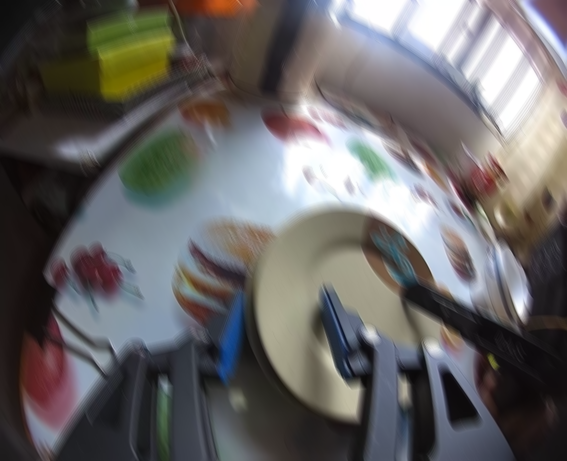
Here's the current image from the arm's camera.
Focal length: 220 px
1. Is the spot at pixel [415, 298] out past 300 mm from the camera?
nope
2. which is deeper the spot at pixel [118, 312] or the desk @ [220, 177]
the desk @ [220, 177]
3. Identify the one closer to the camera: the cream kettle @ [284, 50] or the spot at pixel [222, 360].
the spot at pixel [222, 360]
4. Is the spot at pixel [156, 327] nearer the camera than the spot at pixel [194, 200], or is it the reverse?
the spot at pixel [156, 327]
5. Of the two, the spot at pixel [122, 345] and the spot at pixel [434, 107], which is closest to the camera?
the spot at pixel [122, 345]
